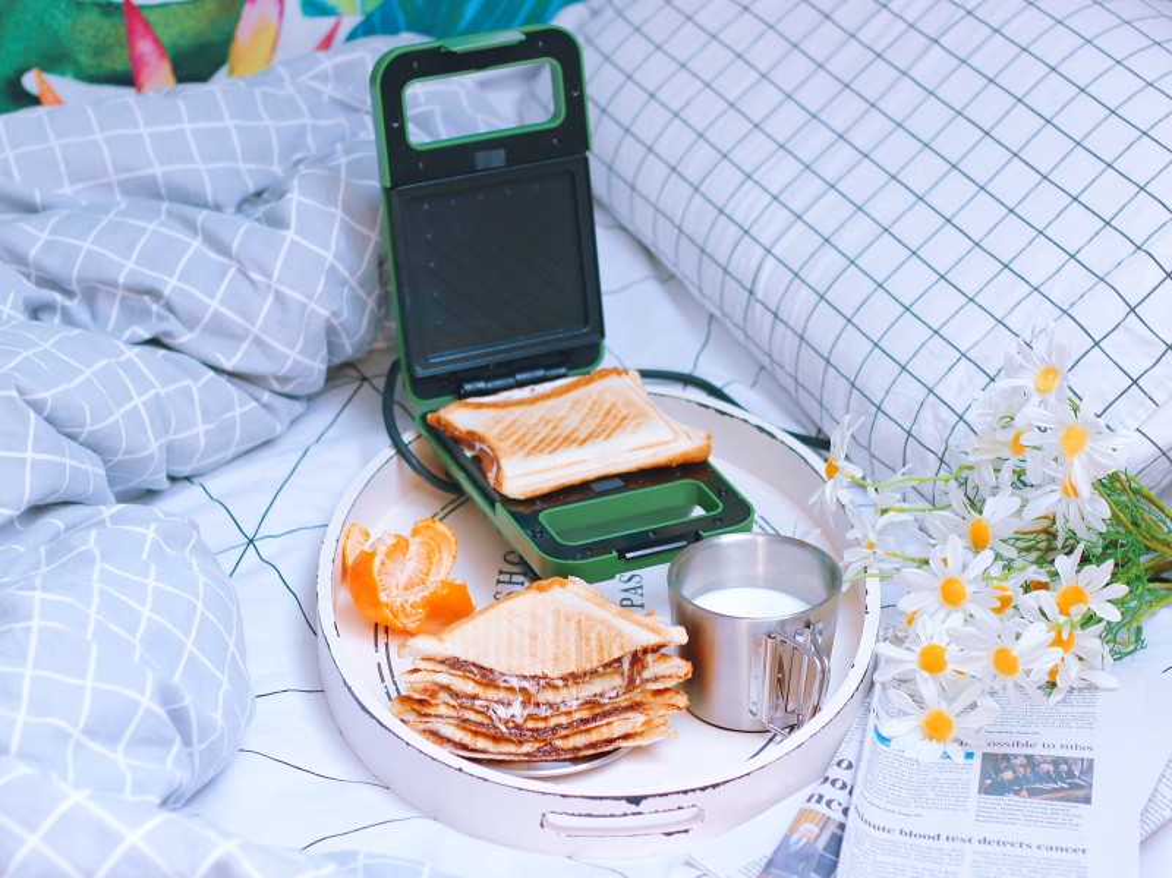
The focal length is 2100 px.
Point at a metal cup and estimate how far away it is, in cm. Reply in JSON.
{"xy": [756, 628], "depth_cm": 100.7}
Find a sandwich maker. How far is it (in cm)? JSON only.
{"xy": [516, 302], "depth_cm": 125.1}
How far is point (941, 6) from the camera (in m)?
1.293
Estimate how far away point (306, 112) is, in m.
1.358
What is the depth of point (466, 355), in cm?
123.9
